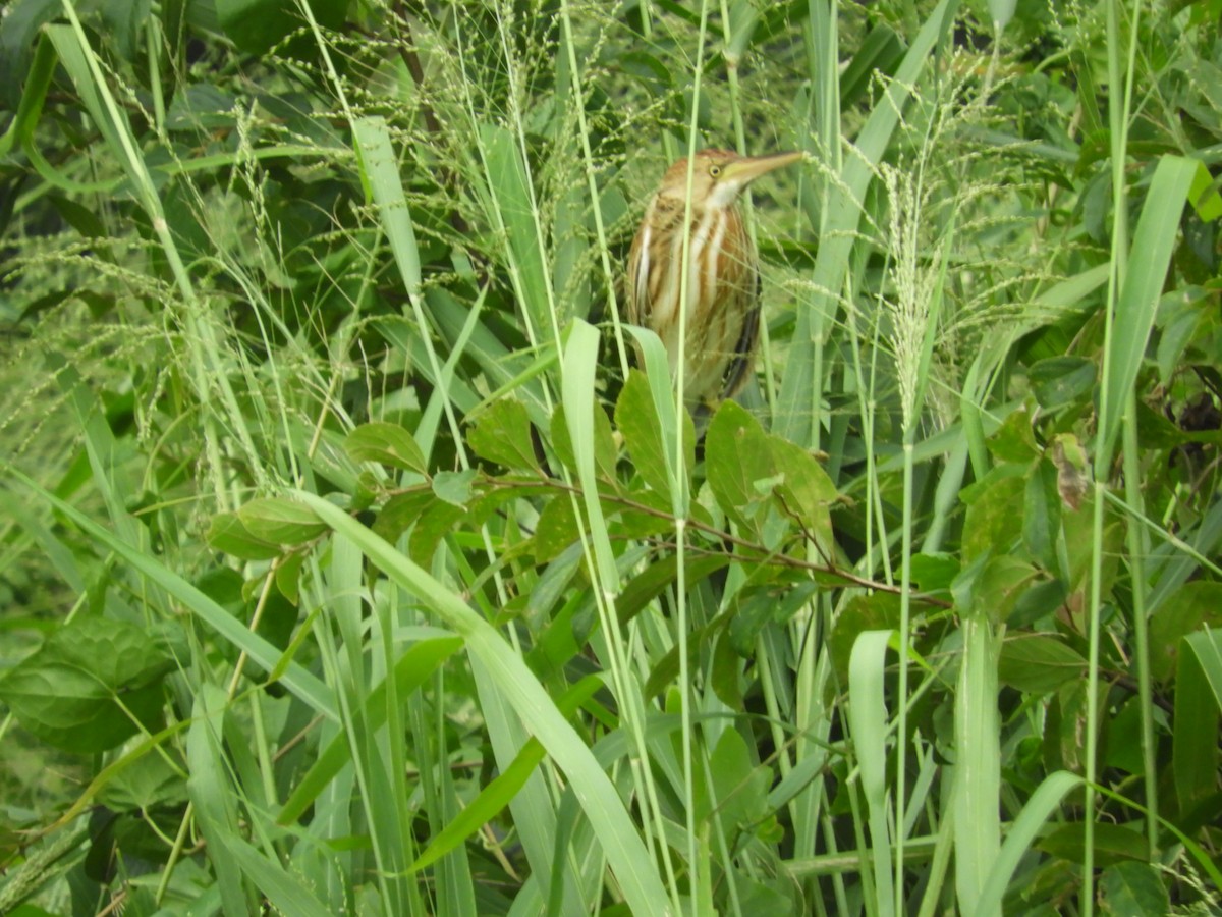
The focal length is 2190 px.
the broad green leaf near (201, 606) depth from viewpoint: 110.0 centimetres.
